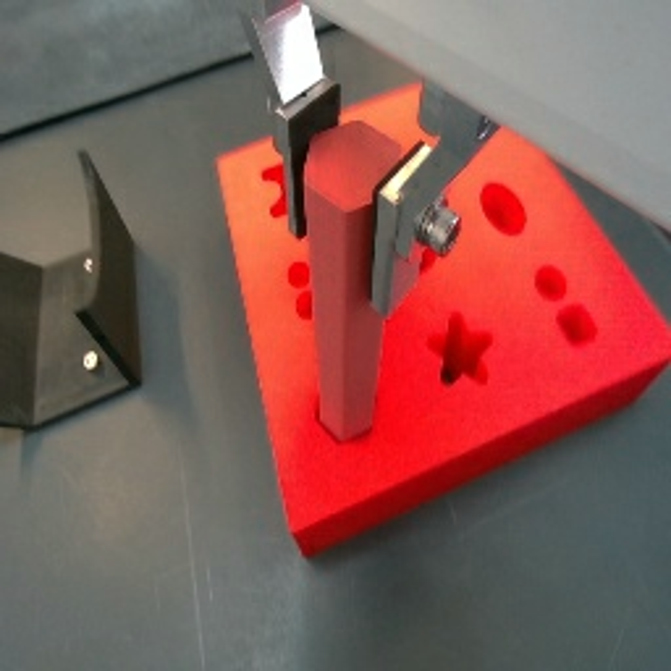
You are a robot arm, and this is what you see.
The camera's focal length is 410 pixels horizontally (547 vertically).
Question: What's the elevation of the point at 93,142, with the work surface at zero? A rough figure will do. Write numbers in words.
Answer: zero millimetres

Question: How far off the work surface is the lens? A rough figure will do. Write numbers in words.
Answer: two hundred fifty-four millimetres

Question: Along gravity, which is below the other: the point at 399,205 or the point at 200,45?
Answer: the point at 200,45

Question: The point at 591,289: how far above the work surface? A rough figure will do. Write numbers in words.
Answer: forty-nine millimetres

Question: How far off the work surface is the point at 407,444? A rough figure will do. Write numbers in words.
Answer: forty-nine millimetres

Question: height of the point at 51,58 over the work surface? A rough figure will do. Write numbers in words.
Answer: thirty-five millimetres

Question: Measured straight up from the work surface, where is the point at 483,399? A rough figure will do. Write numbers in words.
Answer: forty-nine millimetres

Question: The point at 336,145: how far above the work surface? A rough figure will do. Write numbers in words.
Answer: one hundred sixty-six millimetres

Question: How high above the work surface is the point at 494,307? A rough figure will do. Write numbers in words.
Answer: forty-nine millimetres

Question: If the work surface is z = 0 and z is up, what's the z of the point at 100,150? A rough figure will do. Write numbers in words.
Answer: zero millimetres

